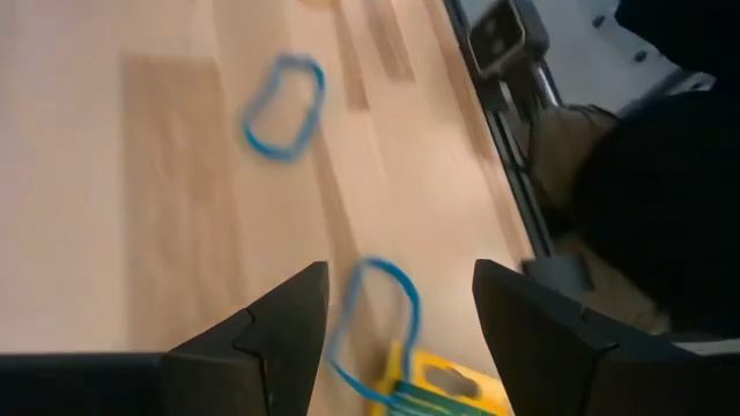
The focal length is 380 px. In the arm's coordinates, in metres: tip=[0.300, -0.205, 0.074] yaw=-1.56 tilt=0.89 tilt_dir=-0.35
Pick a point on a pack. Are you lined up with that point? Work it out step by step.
Pack: pixel (445, 387)
Going straight down, the gripper lands at: (326, 323)
Offset right in the image ~ 0.059 m
Offset up in the image ~ -0.028 m
Image right, in the arm's axes = (cos(yaw), sin(yaw)) = (cos(-1.56), sin(-1.56)) = (0.011, -1.000)
Image up, in the arm's axes = (-sin(yaw), cos(yaw)) = (1.000, 0.011)
Move = offset right * image right + offset up * image up = 0.059 * (0.011, -1.000) + (-0.028) * (1.000, 0.011) = (-0.027, -0.059) m
Target = tip + move = (0.300, -0.205) + (-0.027, -0.059) = (0.273, -0.264) m
Distance to move = sqrt((-0.027)**2 + (-0.059)**2) = 0.065 m
Lined up (within 0.02 m)? 0.065 >= 0.02, so no
